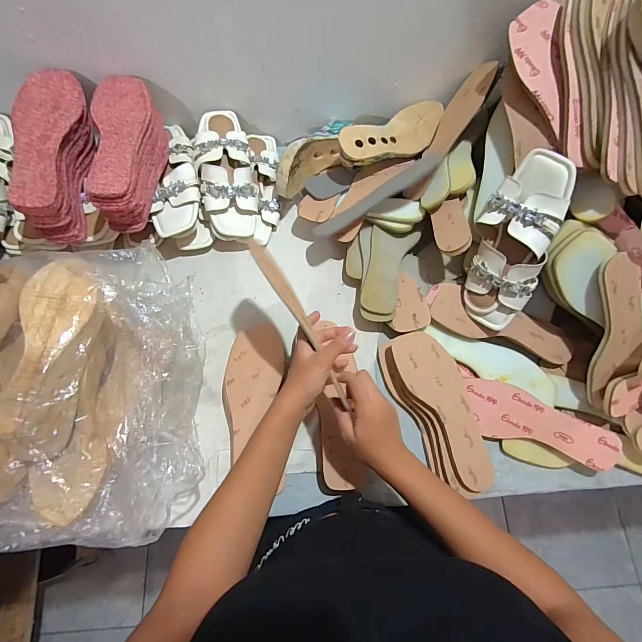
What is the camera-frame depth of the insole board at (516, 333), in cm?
57.1
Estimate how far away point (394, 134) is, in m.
0.59
